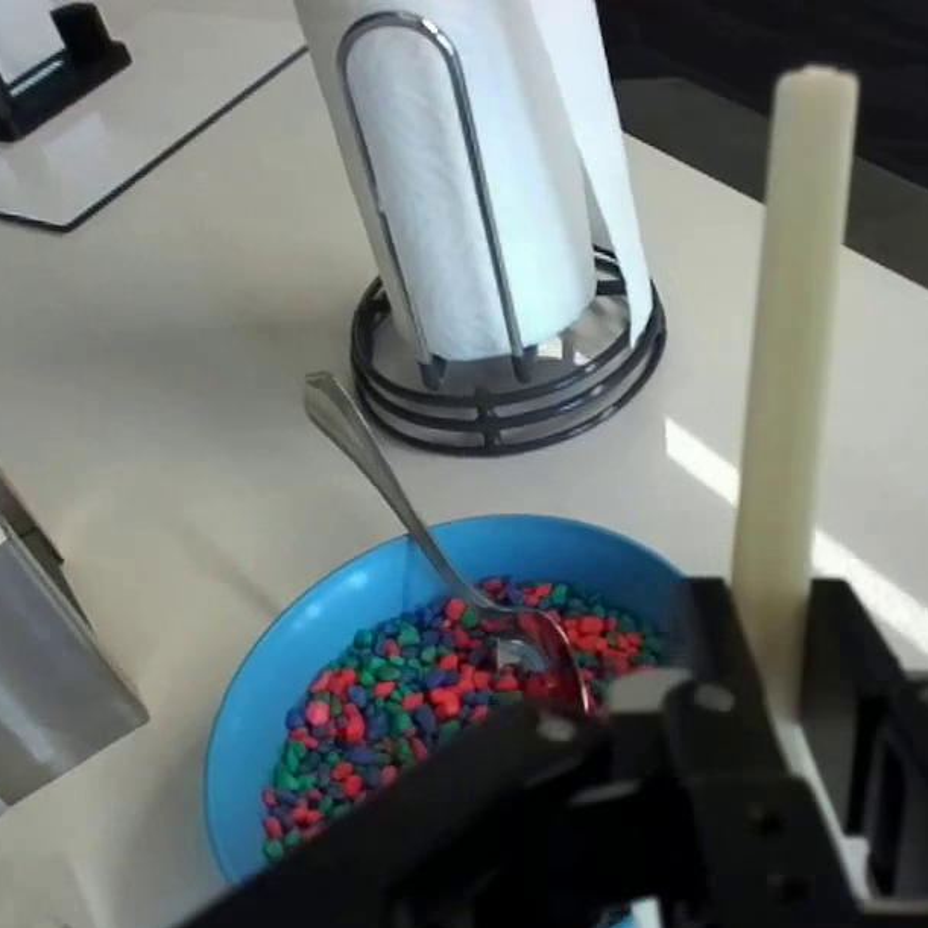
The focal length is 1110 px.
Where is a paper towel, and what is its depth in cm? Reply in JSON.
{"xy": [403, 78], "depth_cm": 40.9}
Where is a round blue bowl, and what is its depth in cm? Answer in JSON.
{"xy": [544, 549], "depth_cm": 41.5}
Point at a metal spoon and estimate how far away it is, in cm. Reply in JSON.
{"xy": [544, 650], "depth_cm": 39.5}
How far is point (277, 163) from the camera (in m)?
0.76
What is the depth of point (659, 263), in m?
0.62
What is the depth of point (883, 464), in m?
0.49
